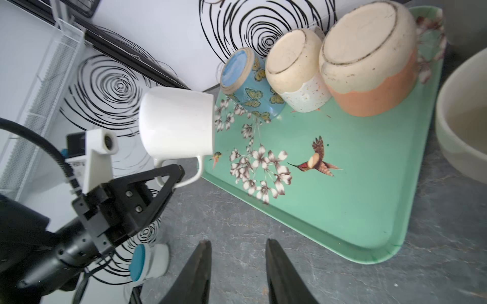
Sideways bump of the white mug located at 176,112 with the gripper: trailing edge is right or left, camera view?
right
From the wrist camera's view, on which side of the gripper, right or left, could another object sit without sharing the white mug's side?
right
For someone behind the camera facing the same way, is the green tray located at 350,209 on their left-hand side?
no
